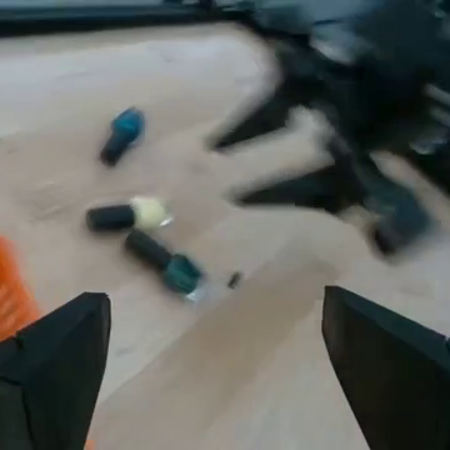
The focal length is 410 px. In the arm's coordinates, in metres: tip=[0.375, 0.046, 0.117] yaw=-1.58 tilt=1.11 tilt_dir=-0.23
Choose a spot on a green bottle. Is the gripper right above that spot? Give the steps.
Green bottle: at (178, 271)
Where the gripper would land: (93, 424)
Gap right in the image: about 0.037 m
Gap up in the image: about 0.090 m
Image right, in the arm's axes = (cos(yaw), sin(yaw)) = (cos(-1.58), sin(-1.58)) = (-0.009, -1.000)
Image up, in the arm's axes = (-sin(yaw), cos(yaw)) = (1.000, -0.009)
Move = gap right * image right + gap up * image up = 0.037 * (-0.009, -1.000) + 0.090 * (1.000, -0.009) = (0.090, -0.038) m
Goal = tip + move = (0.375, 0.046) + (0.090, -0.038) = (0.465, 0.008) m
Length of the move = sqrt(0.090^2 + (-0.038)^2) = 0.098 m
Lined up (within 0.02 m)? 0.098 >= 0.02, so no
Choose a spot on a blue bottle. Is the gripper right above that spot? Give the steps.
Blue bottle: at (125, 125)
Where the gripper would land: (93, 424)
Gap right in the image: about -0.010 m, after correcting for the viewing angle (in raw pixels, the point is right of the landing spot)
Gap up in the image: about 0.218 m
Image right, in the arm's axes = (cos(yaw), sin(yaw)) = (cos(-1.58), sin(-1.58)) = (-0.009, -1.000)
Image up, in the arm's axes = (-sin(yaw), cos(yaw)) = (1.000, -0.009)
Move = gap right * image right + gap up * image up = -0.010 * (-0.009, -1.000) + 0.218 * (1.000, -0.009) = (0.218, 0.008) m
Goal = tip + move = (0.375, 0.046) + (0.218, 0.008) = (0.593, 0.054) m
Length of the move = sqrt(0.218^2 + 0.008^2) = 0.218 m
Lined up (within 0.02 m)? 0.218 >= 0.02, so no
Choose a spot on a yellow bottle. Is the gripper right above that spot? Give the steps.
Yellow bottle: at (145, 214)
Where the gripper would land: (93, 424)
Gap right in the image: about 0.013 m
Gap up in the image: about 0.131 m
Image right, in the arm's axes = (cos(yaw), sin(yaw)) = (cos(-1.58), sin(-1.58)) = (-0.009, -1.000)
Image up, in the arm's axes = (-sin(yaw), cos(yaw)) = (1.000, -0.009)
Move = gap right * image right + gap up * image up = 0.013 * (-0.009, -1.000) + 0.131 * (1.000, -0.009) = (0.131, -0.014) m
Goal = tip + move = (0.375, 0.046) + (0.131, -0.014) = (0.506, 0.032) m
Length of the move = sqrt(0.131^2 + (-0.014)^2) = 0.132 m
Lined up (within 0.02 m)? 0.132 >= 0.02, so no
